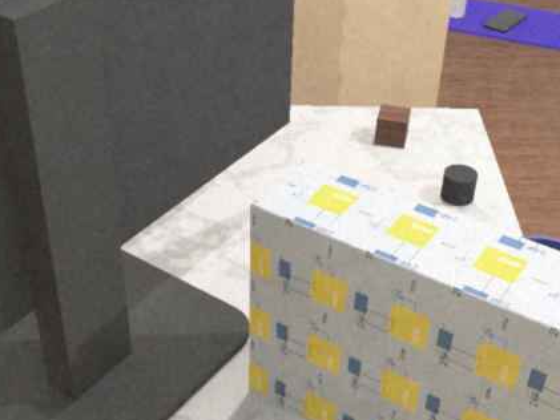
Give me the range from the camera to the box at pixel [435, 340]. The depth at the box at pixel [435, 340] is 19.3 inches.
Give me the range from the camera to the cap at pixel [459, 185]. Along the camera's viewing axis, the cap at pixel [459, 185] is 30.7 inches out.
Estimate the true distance between the spot at pixel [382, 326] and the cube at pixel [393, 126]. Measured in 3D, the distance from the spot at pixel [382, 326] to the cube at pixel [393, 126] is 14.9 inches.
How far into the scene is the cube at pixel [393, 126], counting from the camera? In camera coordinates, the cube at pixel [393, 126] has a depth of 33.7 inches.
The spot at pixel [224, 352] vs the spot at pixel [200, 246]: is the first one nearer the camera? True or false? True.
Let me know the depth of the spot at pixel [12, 354]. The camera sees the spot at pixel [12, 354] at a depth of 24.4 inches.
I need the actual distance from the cap at pixel [459, 185] to the box at pixel [435, 340], not the on-screen one. Straight-line distance, the cap at pixel [459, 185] to the box at pixel [435, 340]: 12.3 inches.
